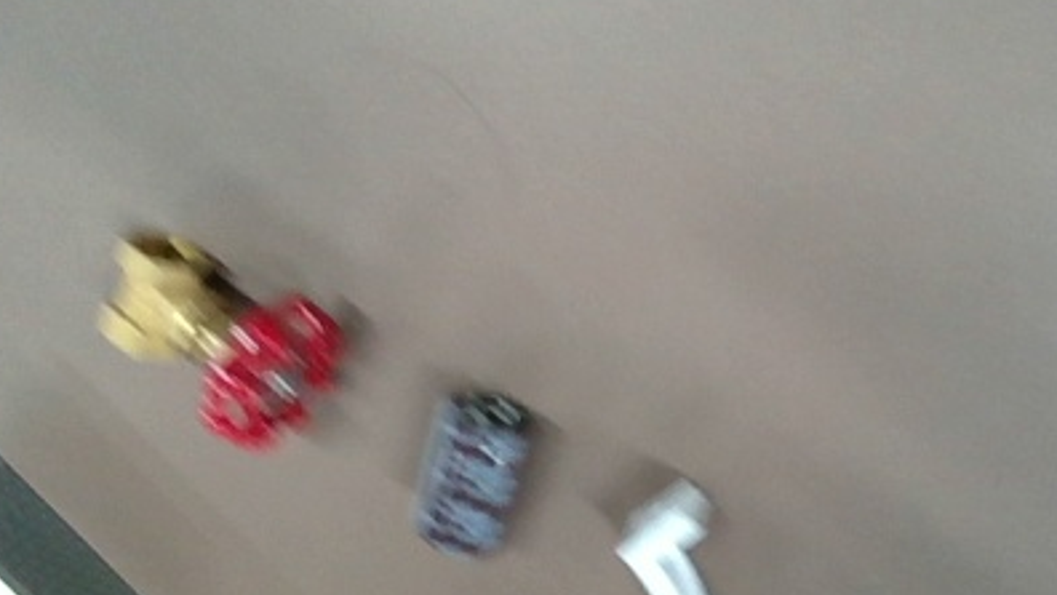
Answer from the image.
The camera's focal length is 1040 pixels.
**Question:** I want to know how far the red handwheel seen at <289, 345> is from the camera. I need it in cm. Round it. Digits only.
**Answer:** 31

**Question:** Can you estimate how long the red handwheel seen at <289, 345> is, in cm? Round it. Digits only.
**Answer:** 5

